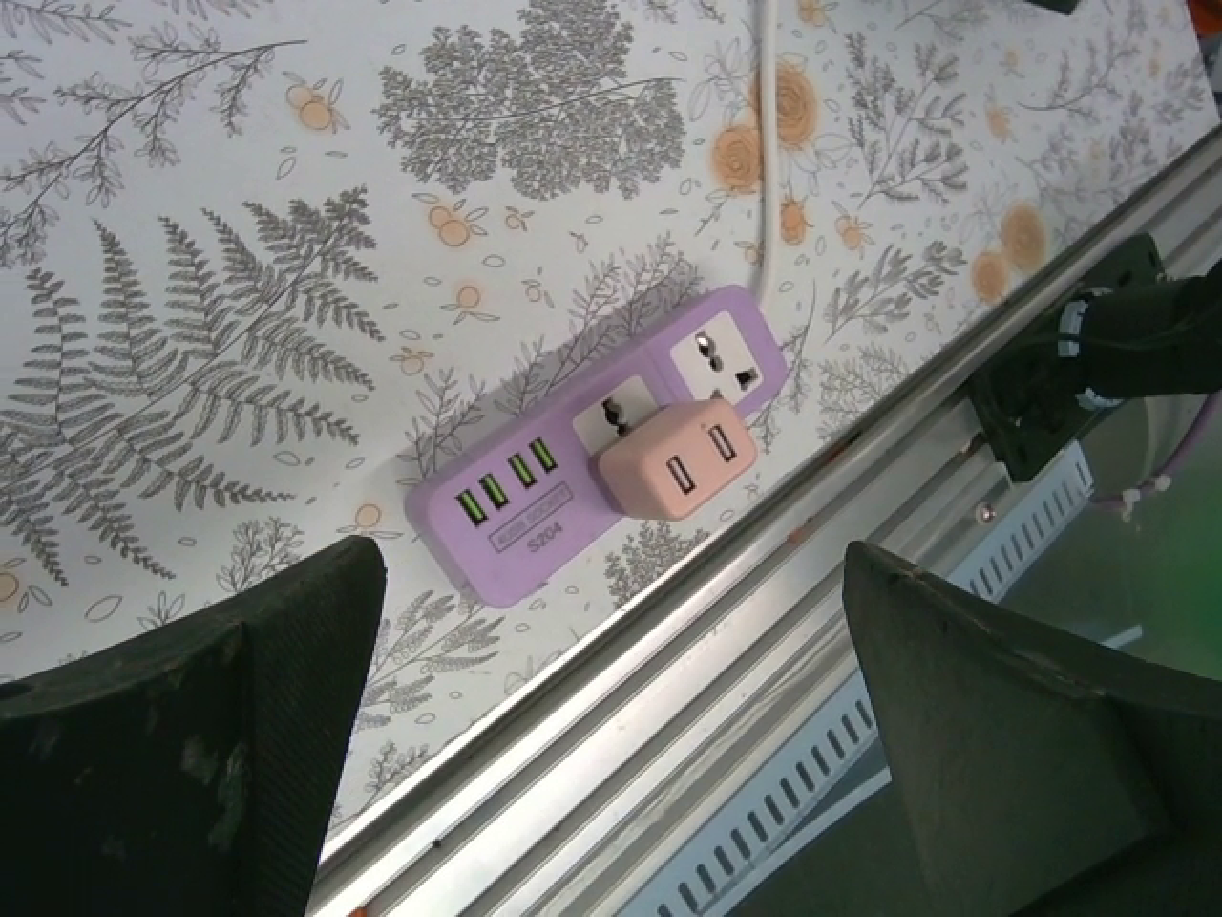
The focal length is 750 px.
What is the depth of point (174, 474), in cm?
23.7
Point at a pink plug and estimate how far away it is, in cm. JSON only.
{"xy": [694, 447], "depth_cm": 23.6}
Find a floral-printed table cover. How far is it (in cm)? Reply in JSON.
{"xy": [316, 237], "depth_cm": 25.7}
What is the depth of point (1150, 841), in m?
0.062
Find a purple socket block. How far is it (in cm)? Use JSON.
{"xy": [499, 558], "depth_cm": 25.5}
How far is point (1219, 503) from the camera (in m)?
0.519
